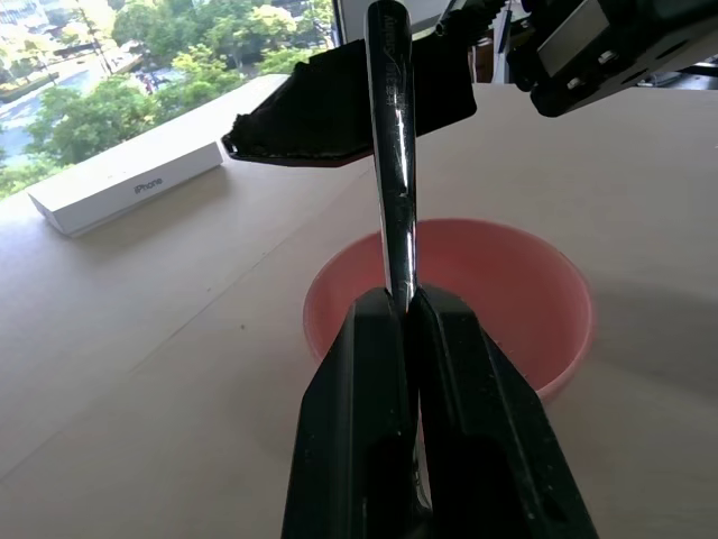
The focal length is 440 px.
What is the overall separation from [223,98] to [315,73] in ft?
2.051

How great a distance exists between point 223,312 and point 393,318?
22.4 centimetres

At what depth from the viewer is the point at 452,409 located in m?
0.062

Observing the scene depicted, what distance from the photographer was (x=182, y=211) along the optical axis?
407 mm

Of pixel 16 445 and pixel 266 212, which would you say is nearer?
pixel 16 445

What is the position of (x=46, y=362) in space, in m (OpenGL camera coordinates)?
(-0.192, -0.056, -0.265)

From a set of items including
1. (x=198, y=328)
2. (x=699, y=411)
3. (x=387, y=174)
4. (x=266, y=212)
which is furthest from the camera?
(x=266, y=212)

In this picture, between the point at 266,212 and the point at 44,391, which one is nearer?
the point at 44,391

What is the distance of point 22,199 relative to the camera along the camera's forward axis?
1.583ft

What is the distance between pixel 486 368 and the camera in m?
0.067

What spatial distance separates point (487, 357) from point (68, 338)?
0.299 m

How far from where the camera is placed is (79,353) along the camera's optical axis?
10.53 inches

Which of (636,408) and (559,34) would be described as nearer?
(559,34)

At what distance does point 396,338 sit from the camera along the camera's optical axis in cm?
7.1

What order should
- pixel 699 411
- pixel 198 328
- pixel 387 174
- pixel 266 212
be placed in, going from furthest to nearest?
pixel 266 212 > pixel 198 328 > pixel 699 411 > pixel 387 174

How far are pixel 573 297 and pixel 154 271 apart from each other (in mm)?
286

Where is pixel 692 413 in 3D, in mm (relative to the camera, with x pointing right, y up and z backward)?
(137, -60, -184)

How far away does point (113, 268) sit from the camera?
346 mm

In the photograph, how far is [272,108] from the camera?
0.129m

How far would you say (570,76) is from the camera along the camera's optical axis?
0.458ft

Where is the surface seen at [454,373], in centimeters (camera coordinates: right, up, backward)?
(1.4, -1.5, -6.6)

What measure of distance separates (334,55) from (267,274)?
0.657 ft
